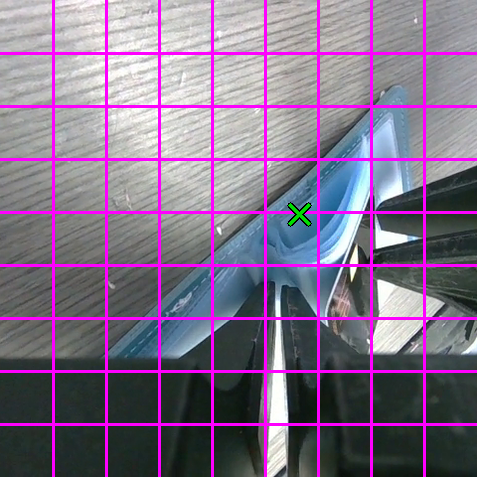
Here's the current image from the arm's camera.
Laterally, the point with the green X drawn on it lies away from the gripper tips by 0.9 cm right.
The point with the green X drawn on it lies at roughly 14.0 cm from the camera.
